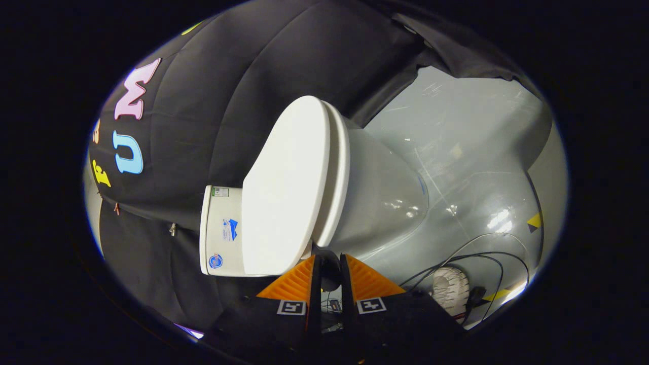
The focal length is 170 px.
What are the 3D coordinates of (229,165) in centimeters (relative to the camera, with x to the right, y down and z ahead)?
(-44.7, -12.4, 65.7)

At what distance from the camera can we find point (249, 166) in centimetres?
69.7

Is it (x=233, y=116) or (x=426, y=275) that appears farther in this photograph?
(x=233, y=116)

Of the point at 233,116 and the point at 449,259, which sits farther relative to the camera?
the point at 233,116

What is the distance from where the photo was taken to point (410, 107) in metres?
0.44

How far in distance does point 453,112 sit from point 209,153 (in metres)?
0.90

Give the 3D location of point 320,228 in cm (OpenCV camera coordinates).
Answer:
(-0.7, 4.1, 15.0)

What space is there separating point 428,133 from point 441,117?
0.245 feet

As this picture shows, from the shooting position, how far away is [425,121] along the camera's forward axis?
40.4 cm

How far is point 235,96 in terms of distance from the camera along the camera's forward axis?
40.9cm

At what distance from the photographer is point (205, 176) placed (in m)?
0.66

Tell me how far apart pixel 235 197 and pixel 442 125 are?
2.270 feet

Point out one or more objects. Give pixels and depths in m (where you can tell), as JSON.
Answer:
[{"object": "bowl", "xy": [385, 203]}, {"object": "floor", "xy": [456, 152], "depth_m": 0.331}, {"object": "seat", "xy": [338, 177], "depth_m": 0.148}, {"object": "pale ribbed shoe sole", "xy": [448, 291]}, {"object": "toilet lid", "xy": [284, 187]}, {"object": "tank", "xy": [218, 233], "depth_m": 0.396}]

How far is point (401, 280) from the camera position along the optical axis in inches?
16.36

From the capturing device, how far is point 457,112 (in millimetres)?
310

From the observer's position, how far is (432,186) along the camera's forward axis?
1.287ft

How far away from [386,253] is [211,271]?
0.54 meters

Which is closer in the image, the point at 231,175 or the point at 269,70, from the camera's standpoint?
the point at 269,70
